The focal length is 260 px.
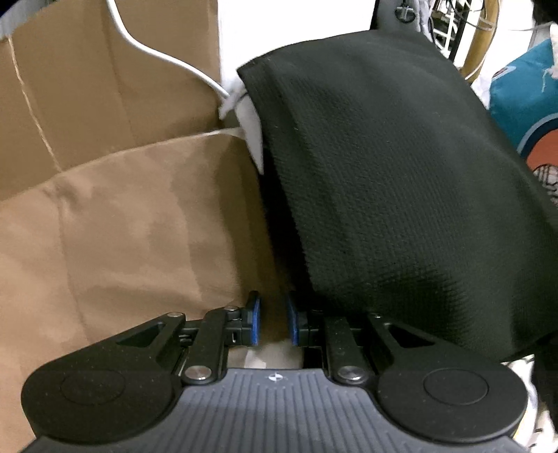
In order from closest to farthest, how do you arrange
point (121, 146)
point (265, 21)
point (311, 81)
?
1. point (311, 81)
2. point (265, 21)
3. point (121, 146)

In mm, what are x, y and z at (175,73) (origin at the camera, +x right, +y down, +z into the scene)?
(-109, -174, 223)

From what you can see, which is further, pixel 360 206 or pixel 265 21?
pixel 265 21

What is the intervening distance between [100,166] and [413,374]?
0.268 meters

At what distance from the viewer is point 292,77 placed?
0.138m

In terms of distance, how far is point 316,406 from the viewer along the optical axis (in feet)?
0.151

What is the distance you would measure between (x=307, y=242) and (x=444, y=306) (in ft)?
0.219

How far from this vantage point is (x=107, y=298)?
141 millimetres

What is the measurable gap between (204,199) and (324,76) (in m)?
0.125

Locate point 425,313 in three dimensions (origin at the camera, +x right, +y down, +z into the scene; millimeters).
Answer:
(64, 33, 96)

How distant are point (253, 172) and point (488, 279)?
0.186m

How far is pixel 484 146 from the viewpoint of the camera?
0.120 m

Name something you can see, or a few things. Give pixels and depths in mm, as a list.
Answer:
- black knit cloth (401, 174): 106 mm

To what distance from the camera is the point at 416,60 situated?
16.5 cm

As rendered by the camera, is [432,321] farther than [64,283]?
No

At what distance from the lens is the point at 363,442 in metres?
0.035

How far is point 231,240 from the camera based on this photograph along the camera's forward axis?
0.180m

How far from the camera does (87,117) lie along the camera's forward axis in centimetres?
21.9
